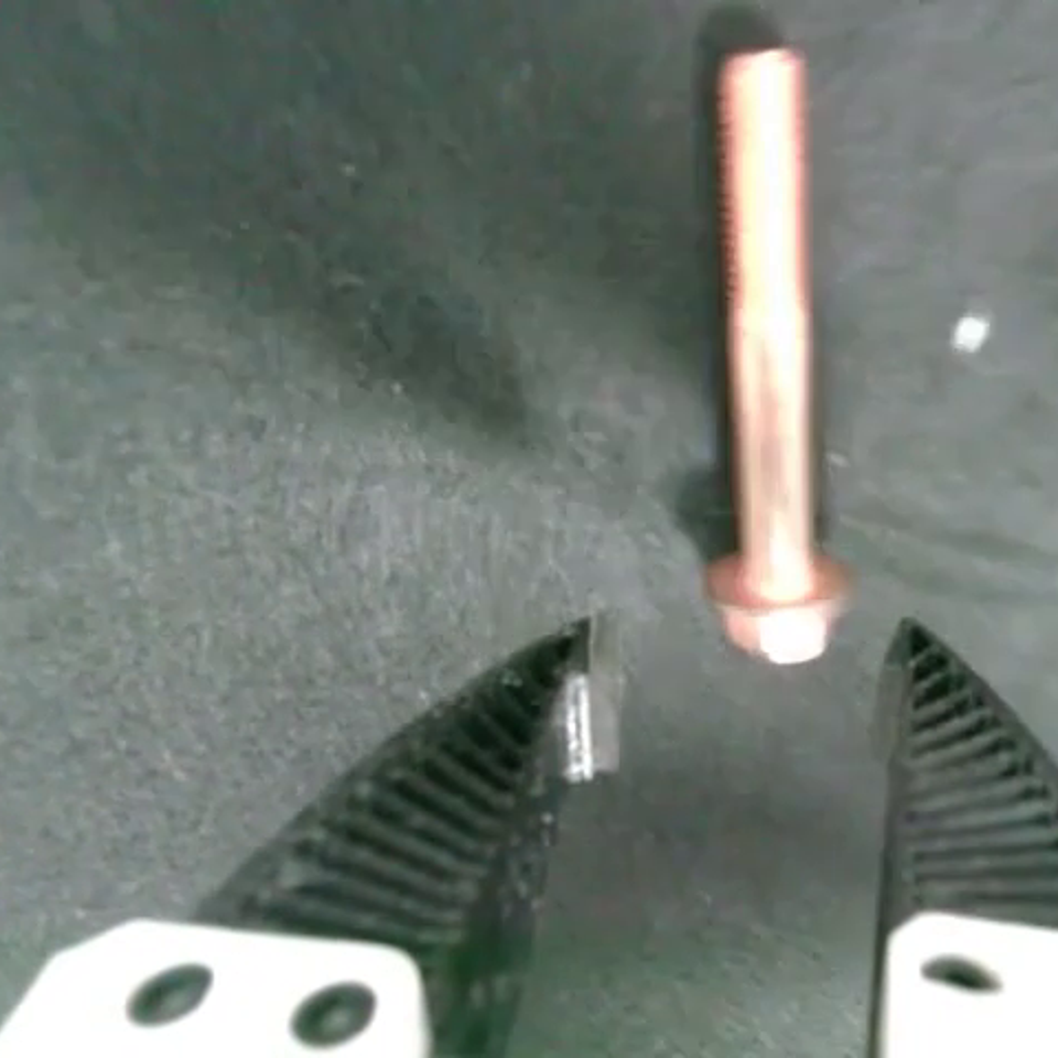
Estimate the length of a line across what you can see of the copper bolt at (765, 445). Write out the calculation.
Actual size: about 7.5 cm
Opposite edges: (737, 54), (781, 661)
Apparent size = sqrt((781 - 737)^2 + (661 - 54)^2) = 609 px
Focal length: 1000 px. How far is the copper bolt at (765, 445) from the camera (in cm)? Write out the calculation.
Depth = focal length * actual size / apparent size = 1000 * 7.5 / 609 = 12.3 cm
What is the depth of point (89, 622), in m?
0.152
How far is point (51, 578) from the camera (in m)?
0.148
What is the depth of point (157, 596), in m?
0.148
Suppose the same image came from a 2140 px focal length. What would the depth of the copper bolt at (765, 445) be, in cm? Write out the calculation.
Depth = focal length * actual size / apparent size = 2140 * 7.5 / 609 = 26.4 cm
